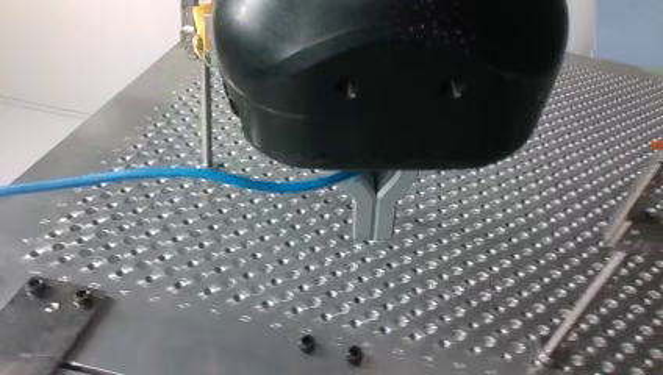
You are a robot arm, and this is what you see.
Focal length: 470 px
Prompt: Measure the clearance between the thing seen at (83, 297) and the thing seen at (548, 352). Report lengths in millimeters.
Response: around 290 mm

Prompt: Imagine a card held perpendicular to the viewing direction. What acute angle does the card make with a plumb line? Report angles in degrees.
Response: around 37 deg

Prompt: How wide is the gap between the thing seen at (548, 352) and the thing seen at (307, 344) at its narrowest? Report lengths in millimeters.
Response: around 150 mm

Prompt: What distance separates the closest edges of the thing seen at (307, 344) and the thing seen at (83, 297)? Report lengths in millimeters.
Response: around 131 mm

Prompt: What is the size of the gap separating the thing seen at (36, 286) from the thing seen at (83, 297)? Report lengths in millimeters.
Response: around 19 mm

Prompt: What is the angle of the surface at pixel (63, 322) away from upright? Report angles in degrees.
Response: around 88 deg

